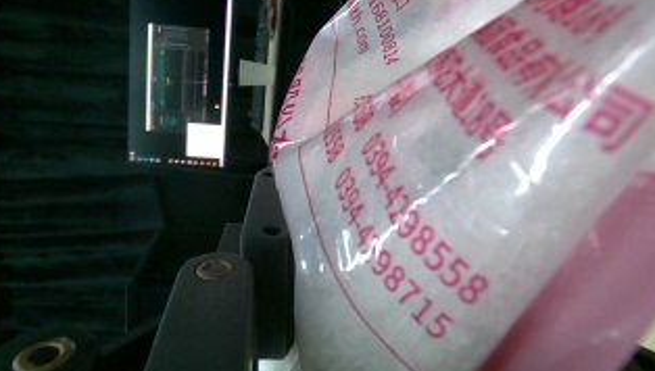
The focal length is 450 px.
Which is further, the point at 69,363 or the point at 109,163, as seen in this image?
the point at 109,163

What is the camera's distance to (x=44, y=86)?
2.09m

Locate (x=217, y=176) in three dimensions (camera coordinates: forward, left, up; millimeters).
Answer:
(2016, 491, 40)

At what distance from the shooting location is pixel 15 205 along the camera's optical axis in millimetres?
2191

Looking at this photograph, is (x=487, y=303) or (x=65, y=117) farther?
(x=65, y=117)

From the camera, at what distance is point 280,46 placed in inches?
50.97

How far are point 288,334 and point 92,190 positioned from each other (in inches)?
94.46

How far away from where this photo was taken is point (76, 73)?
2.08 meters

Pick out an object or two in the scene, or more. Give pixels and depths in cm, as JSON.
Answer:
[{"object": "bag", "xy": [497, 211], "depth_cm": 5.9}]

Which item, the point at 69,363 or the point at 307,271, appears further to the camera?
the point at 307,271

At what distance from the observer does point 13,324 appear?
90.73 inches

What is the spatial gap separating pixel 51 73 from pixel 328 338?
2445 mm

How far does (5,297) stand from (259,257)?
2810mm

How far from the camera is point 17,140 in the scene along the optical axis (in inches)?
83.93

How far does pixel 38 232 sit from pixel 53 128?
1.775 ft

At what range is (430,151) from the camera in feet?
0.23

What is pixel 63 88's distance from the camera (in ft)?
6.87

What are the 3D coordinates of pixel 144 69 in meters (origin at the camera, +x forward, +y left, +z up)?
(1.870, 0.759, 0.480)
